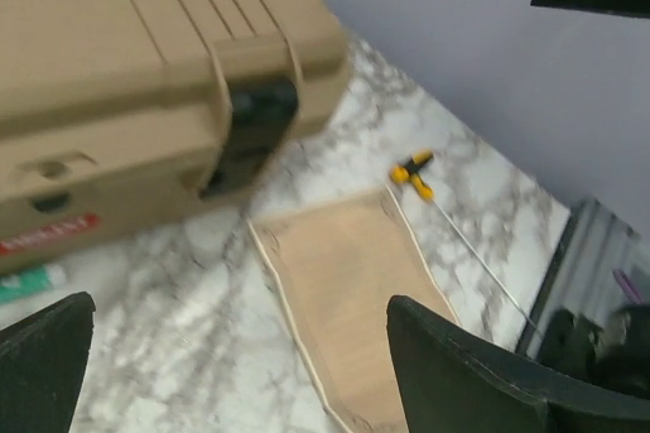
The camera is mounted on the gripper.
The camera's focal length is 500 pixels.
**What lateral correction lines the TCP up with the tan toolbox at pixel <65, 94> in cm? Round it.**
left: 9 cm

**Before grasping the glue stick, should you move the gripper right? (yes/no)**
no

**How far ahead, along the approach direction, is the glue stick from the gripper fingers in cm? Round it.**
14 cm

